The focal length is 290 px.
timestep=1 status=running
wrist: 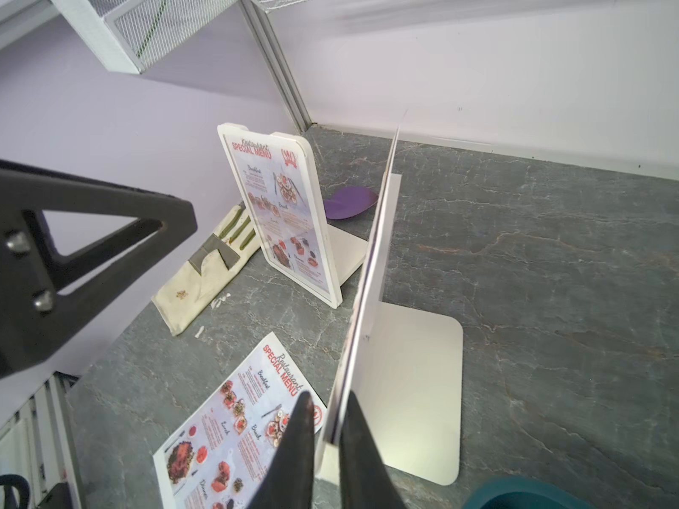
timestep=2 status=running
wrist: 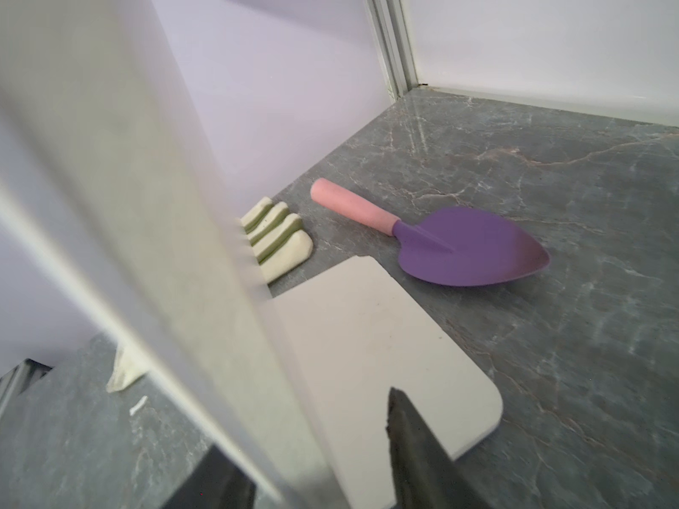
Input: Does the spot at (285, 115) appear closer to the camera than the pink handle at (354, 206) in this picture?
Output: no
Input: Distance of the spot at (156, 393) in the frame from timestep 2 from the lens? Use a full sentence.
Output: Along the camera's viewing axis, the spot at (156, 393) in the frame from timestep 2 is 26.4 cm out.
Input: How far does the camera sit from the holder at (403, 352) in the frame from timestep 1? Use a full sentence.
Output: The distance from the camera to the holder at (403, 352) in the frame from timestep 1 is 33.1 cm.
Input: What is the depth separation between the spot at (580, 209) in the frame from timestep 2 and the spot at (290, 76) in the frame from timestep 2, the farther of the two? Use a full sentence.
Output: Subtracting the depth of the spot at (580, 209) in the frame from timestep 2 from that of the spot at (290, 76) in the frame from timestep 2 gives 18.8 cm.
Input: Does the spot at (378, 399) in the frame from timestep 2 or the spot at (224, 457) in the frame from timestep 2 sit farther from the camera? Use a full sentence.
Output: Checking the spot at (378, 399) in the frame from timestep 2 against the spot at (224, 457) in the frame from timestep 2, the farther from the camera turns out to be the spot at (378, 399) in the frame from timestep 2.
